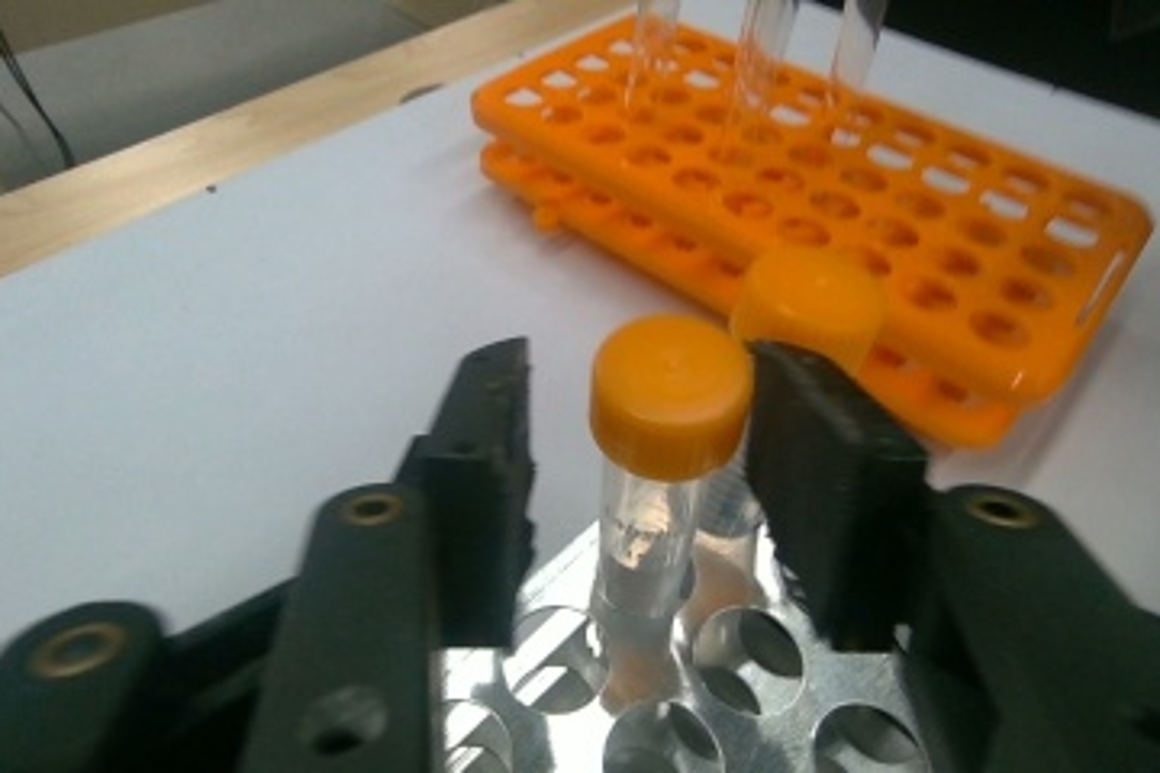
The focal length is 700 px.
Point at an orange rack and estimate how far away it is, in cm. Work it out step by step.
Pixel: (1000, 243)
Edges: (476, 100), (1088, 339)
Span in the image = √((1088 − 476)² + (339 − 100)²) = 657 px
Physical span ≈ 23.7 cm
Depth = focal length × physical span / span in the image = 700 × 23.7 / 657 = 25.3 cm
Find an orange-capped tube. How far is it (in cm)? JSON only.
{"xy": [671, 365], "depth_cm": 7.4}
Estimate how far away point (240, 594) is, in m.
0.20
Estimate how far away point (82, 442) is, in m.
0.24
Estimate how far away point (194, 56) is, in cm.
183.4
